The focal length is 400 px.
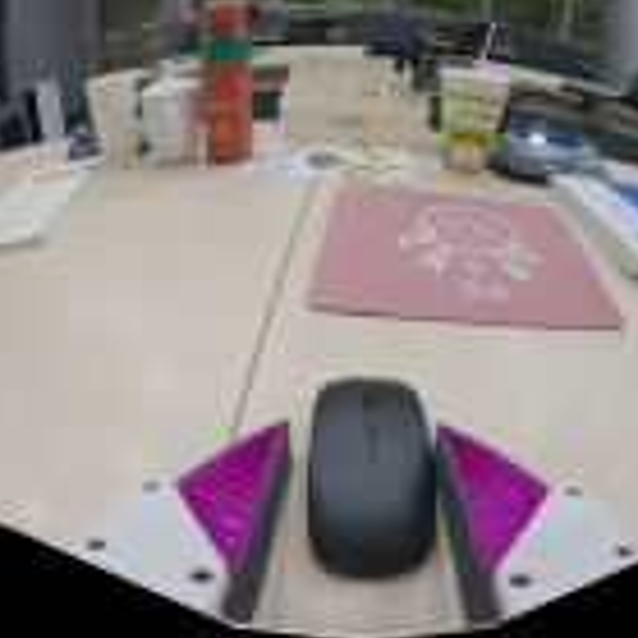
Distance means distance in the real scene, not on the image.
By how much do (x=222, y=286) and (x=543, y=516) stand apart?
271 millimetres

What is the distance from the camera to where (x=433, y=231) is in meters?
0.360

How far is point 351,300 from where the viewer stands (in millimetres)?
291

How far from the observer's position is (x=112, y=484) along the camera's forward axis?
0.183 meters

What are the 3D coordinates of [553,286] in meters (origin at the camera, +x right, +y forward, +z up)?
(0.195, 0.296, 0.024)

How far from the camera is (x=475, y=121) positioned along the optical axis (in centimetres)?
39.3

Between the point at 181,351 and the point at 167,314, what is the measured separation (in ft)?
0.138

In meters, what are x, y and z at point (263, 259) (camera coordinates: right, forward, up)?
(-0.047, 0.334, 0.049)

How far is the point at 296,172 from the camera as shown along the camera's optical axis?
0.470 m

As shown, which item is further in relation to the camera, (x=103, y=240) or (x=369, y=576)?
(x=103, y=240)

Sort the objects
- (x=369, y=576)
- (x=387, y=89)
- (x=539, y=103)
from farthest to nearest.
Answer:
1. (x=539, y=103)
2. (x=387, y=89)
3. (x=369, y=576)

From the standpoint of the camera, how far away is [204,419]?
218mm

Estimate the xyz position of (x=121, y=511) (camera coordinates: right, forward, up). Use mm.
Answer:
(-55, 90, -53)

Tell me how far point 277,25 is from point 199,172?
4.083 meters

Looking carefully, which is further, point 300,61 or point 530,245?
point 300,61

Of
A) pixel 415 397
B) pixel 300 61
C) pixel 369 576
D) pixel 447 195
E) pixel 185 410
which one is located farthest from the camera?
pixel 300 61

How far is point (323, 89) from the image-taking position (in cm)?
56.2

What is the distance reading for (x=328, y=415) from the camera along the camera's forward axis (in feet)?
0.605

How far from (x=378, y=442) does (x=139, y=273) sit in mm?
254

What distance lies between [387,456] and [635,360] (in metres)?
0.218

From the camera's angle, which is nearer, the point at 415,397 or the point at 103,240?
the point at 415,397

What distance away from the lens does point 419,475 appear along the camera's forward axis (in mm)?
157

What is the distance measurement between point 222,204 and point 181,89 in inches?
7.42
